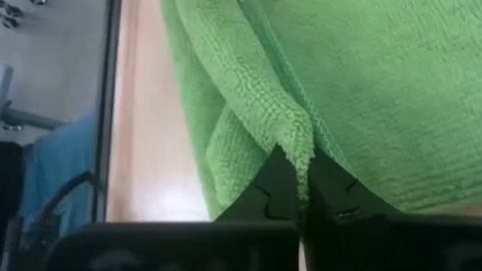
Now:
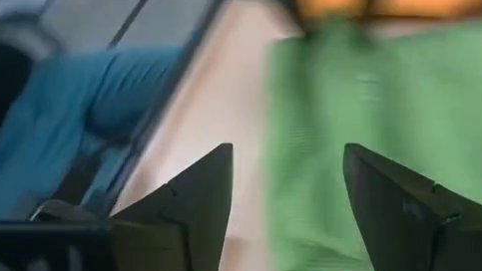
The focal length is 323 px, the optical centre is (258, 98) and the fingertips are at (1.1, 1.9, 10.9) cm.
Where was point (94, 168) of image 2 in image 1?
[53, 231]
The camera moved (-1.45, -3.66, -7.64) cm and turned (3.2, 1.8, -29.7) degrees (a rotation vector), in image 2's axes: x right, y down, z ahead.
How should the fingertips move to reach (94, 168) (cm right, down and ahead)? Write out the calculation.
In image 1: (53, 231)
Lens distortion: small
Corrected for the turn = (53, 231) rotated by (-3.2, -1.8, 29.7) degrees = (-10, 127)
Disparity in x = -10 - 94 = -104 px
Pixels from centre = -10 - 258 = -268 px
Depth = (focal length * move right - pixels from centre * move ahead) / disparity = (323 * (-1.45) - (-268) * (-7.64)) / (-104) = (-468.35 - 2047.52) / (-104) = -2515.87 / (-104) = 24.2 cm
Right of the camera = (x - centre x) * depth / focal length = (94 - 258) * 24.2 / 323 = -12.3 cm
Down from the camera = (y - centre y) * depth / focal length = (168 - 98) * 24.2 / 323 = 5.2 cm
From the fingertips = (right, down, depth) - fingertips = (-12.3, 5.2, 24.2) - (1.1, 1.9, 10.9) = (-13.4, 3.3, 13.3) cm
Would the fingertips close on that exact spot? no
